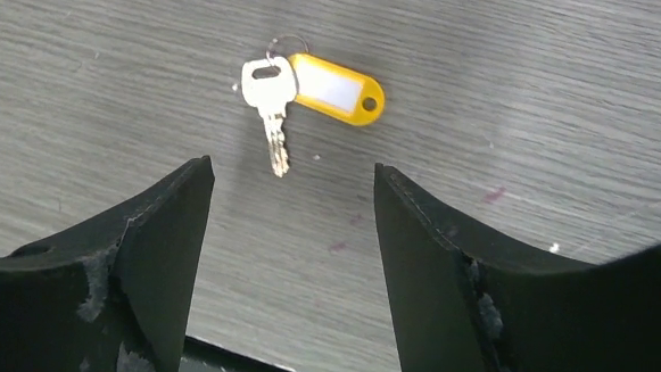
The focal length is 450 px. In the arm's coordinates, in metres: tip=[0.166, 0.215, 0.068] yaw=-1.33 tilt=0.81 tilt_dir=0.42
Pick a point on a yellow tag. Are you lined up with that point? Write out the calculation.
Yellow tag: pixel (336, 91)
Where the gripper would land if lowered straight down: (314, 152)
Gap right in the image ≈ 0.010 m
Gap up in the image ≈ 0.028 m
Image right, in the arm's axes = (cos(yaw), sin(yaw)) = (cos(-1.33), sin(-1.33)) = (0.238, -0.971)
Image up, in the arm's axes = (-sin(yaw), cos(yaw)) = (0.971, 0.238)
Move = gap right * image right + gap up * image up = 0.010 * (0.238, -0.971) + 0.028 * (0.971, 0.238) = (0.030, -0.003) m
Target = tip + move = (0.166, 0.215) + (0.030, -0.003) = (0.196, 0.212) m
Distance to move = sqrt(0.030^2 + (-0.003)^2) = 0.030 m
Lined up (within 0.02 m)? 0.030 >= 0.02, so no
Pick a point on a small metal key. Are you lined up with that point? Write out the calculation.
Small metal key: pixel (267, 80)
Where the gripper would land if lowered straight down: (314, 152)
Gap right in the image ≈ -0.021 m
Gap up in the image ≈ 0.033 m
Image right, in the arm's axes = (cos(yaw), sin(yaw)) = (cos(-1.33), sin(-1.33)) = (0.238, -0.971)
Image up, in the arm's axes = (-sin(yaw), cos(yaw)) = (0.971, 0.238)
Move = gap right * image right + gap up * image up = -0.021 * (0.238, -0.971) + 0.033 * (0.971, 0.238) = (0.027, 0.028) m
Target = tip + move = (0.166, 0.215) + (0.027, 0.028) = (0.193, 0.243) m
Distance to move = sqrt(0.027^2 + 0.028^2) = 0.039 m
Lined up (within 0.02 m)? 0.039 >= 0.02, so no
